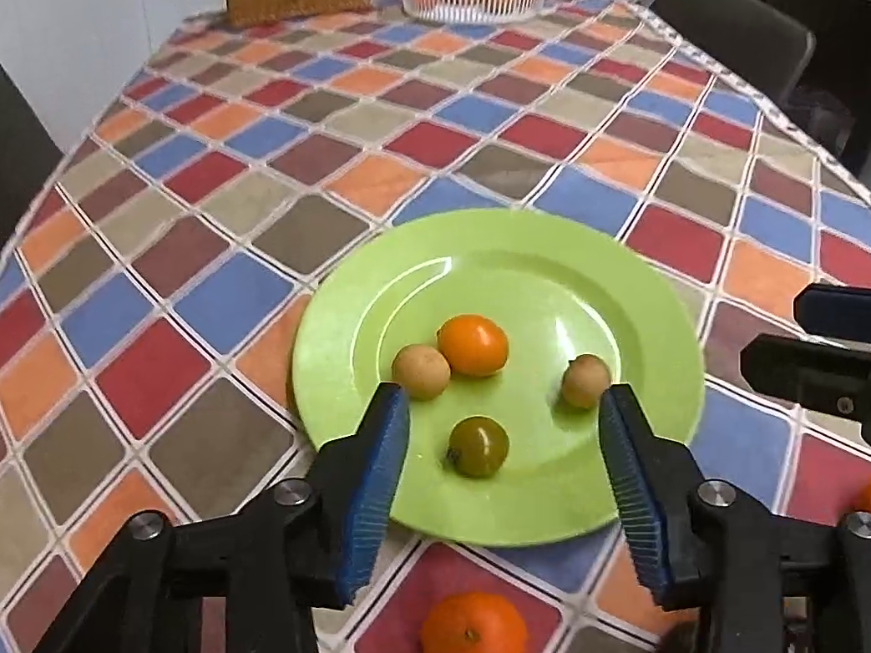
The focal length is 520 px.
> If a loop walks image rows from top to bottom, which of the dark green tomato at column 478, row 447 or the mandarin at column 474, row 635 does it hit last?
the mandarin
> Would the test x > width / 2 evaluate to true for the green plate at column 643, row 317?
yes
